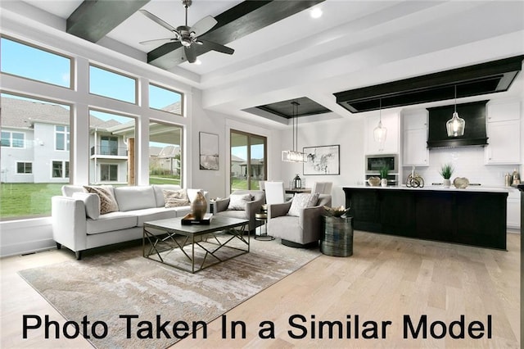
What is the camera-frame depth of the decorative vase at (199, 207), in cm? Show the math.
Opposite edges: (199, 190), (199, 220)
Actual span across the view ≈ 37.7 cm
Apparent span = 220 - 190 = 30 px
Focal length ≈ 260 px
Depth = focal length · actual span / apparent span = 260 · 37.7 / 30 = 326.7 cm
